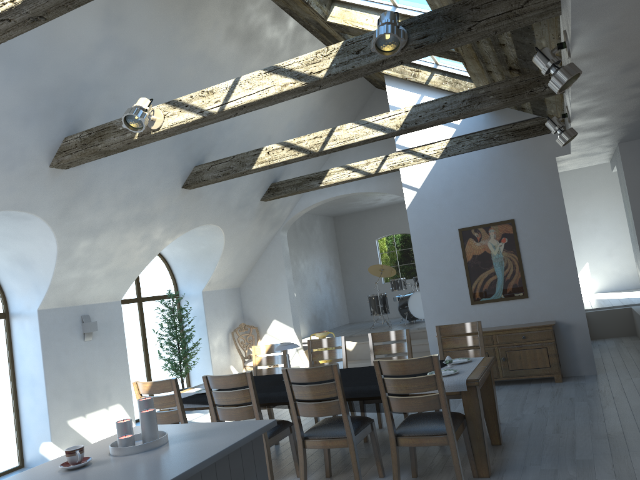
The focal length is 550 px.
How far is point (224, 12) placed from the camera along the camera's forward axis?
18.8 feet

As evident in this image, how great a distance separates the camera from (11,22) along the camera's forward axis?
2755mm

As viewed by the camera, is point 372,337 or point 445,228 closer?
point 372,337

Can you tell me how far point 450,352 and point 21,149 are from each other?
4502 millimetres

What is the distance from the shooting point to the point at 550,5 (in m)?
3.49

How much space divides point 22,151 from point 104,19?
1386 millimetres

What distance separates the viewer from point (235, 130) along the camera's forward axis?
7203 mm

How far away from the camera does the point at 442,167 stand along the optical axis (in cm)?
769

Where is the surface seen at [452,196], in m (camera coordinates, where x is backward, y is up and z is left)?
(-7.63, 0.60, -1.83)

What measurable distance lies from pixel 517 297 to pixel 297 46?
4306 mm

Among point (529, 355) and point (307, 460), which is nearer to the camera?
point (307, 460)

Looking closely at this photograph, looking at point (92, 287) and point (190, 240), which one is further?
point (190, 240)

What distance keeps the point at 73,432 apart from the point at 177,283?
3.38m

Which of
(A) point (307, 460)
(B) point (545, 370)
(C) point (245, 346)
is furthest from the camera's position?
(C) point (245, 346)

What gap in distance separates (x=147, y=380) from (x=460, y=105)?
622cm

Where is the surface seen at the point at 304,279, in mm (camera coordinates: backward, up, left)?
(-13087, -937, 362)

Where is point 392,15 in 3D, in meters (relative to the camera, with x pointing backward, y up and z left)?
(-3.73, 1.51, -0.49)

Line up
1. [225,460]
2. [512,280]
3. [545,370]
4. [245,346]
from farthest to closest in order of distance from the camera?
[245,346] > [512,280] > [545,370] > [225,460]

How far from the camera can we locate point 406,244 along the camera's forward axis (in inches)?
574

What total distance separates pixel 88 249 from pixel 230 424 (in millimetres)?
4117

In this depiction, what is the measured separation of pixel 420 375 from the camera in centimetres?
452

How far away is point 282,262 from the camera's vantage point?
1014 cm

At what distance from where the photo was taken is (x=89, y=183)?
584 centimetres
